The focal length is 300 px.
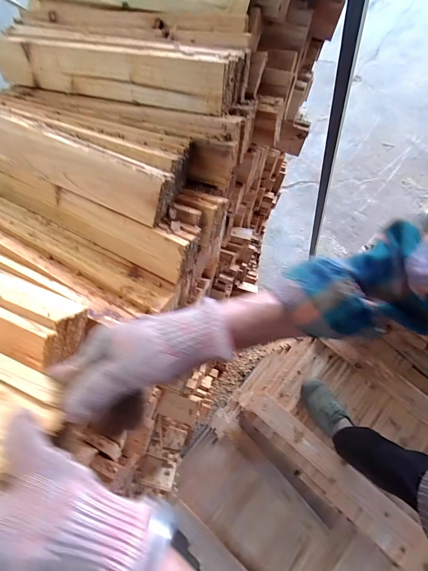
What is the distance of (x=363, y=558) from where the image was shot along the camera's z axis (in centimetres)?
114.8

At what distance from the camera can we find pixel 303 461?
36.71 inches

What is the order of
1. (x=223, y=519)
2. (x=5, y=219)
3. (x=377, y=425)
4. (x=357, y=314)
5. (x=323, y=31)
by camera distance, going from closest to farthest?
(x=357, y=314)
(x=5, y=219)
(x=323, y=31)
(x=377, y=425)
(x=223, y=519)

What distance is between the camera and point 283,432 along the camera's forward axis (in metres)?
0.948

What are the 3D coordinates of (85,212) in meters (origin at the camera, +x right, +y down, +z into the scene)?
(-0.216, -0.122, 0.489)

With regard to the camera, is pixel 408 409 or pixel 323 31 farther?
pixel 408 409

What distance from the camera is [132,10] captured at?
56.5cm

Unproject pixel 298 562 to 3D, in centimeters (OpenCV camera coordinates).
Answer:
(30.8, 101.8, 113.2)

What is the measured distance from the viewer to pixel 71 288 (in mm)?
429

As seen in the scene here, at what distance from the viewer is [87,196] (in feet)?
1.537

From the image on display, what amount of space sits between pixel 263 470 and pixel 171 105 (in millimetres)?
1303

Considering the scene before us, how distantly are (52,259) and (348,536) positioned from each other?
55.48 inches

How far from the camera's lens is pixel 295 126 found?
0.797m

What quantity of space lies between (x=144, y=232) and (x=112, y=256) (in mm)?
85

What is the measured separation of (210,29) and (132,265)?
16.69 inches

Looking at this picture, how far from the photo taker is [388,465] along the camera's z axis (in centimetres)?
56.7

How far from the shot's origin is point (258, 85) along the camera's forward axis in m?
0.550

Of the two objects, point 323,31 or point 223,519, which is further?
point 223,519

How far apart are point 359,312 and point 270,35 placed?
25.90 inches

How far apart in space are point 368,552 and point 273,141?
56.92 inches

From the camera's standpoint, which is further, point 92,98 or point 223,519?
point 223,519

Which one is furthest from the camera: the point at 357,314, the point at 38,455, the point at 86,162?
the point at 86,162

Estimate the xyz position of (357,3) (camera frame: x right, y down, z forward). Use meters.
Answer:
(0.338, -0.668, 0.739)
